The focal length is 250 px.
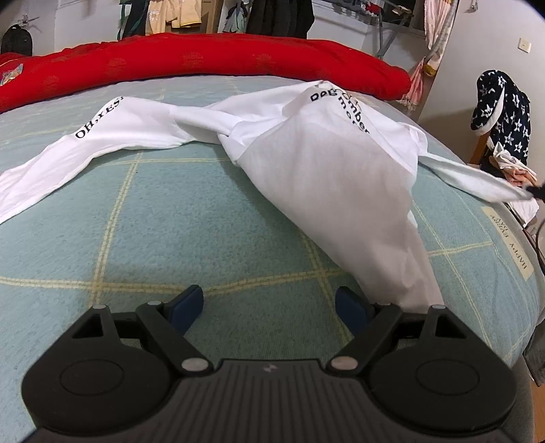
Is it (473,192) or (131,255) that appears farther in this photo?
(473,192)

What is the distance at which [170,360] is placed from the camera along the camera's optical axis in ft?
0.199

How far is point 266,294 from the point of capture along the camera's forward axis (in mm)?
155

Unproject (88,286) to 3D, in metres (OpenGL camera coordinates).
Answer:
(-0.118, -0.036, -0.132)

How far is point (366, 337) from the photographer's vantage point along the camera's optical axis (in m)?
0.071

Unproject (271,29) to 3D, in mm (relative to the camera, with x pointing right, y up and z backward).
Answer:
(11, 1110, -1082)

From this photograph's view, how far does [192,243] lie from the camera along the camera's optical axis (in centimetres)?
17.3

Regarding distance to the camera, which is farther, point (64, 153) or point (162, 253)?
point (64, 153)

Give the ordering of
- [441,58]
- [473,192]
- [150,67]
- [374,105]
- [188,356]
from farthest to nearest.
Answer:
[441,58]
[374,105]
[150,67]
[473,192]
[188,356]

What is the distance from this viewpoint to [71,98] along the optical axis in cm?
39.3

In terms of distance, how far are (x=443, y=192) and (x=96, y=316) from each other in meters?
0.425

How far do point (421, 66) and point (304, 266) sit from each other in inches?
82.27

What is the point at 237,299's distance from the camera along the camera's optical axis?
0.149 m

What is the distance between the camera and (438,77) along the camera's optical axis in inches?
49.88

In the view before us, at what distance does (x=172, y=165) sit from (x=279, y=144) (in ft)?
0.415

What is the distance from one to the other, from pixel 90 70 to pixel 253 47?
43.0 centimetres

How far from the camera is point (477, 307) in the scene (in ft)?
0.590
